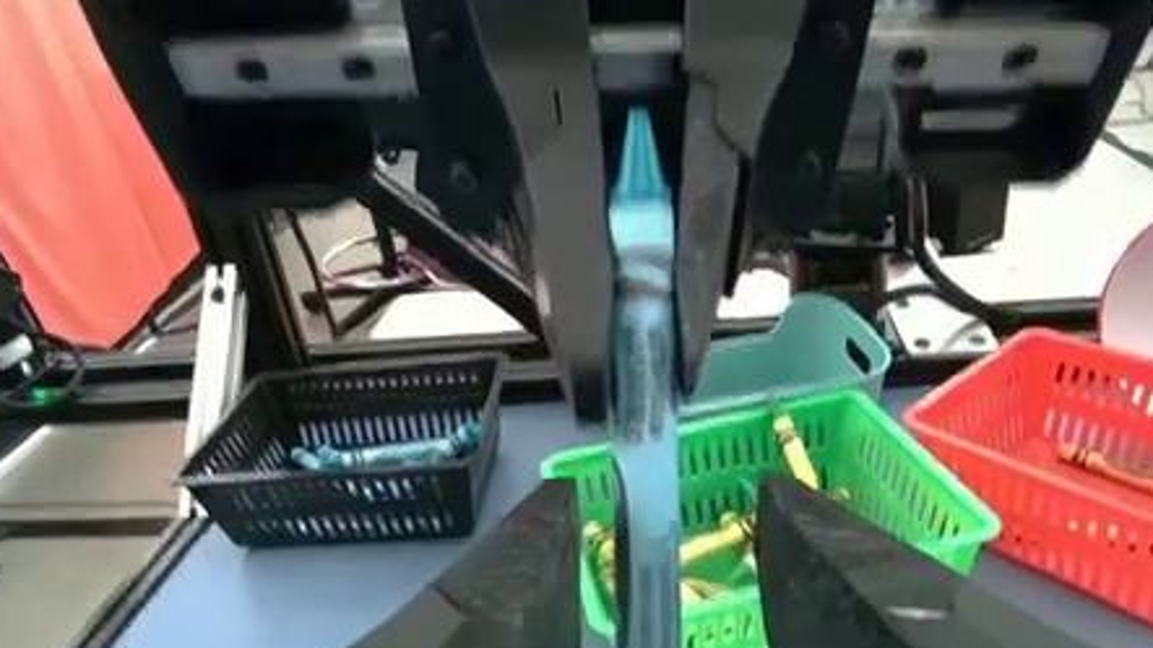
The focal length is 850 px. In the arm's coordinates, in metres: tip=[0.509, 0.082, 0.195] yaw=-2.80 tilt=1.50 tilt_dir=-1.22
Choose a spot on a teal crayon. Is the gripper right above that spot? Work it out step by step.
Teal crayon: pixel (638, 566)
Spot straight below the gripper: (666, 525)
Offset right in the image ≈ -0.004 m
Offset up in the image ≈ -0.001 m
Image right, in the arm's axes = (cos(yaw), sin(yaw)) = (cos(-2.80), sin(-2.80)) = (-0.942, -0.335)
Image up, in the arm's axes = (-sin(yaw), cos(yaw)) = (0.335, -0.942)
Move = offset right × image right + offset up × image up = -0.004 × (-0.942, -0.335) + (-0.001) × (0.335, -0.942) = (0.003, 0.002) m
Goal = tip + move = (0.509, 0.082) + (0.003, 0.002) = (0.512, 0.084) m
Distance to move = √(0.003² + 0.002²) = 0.004 m
Lined up (within 0.02 m)? 0.004 < 0.02, so yes
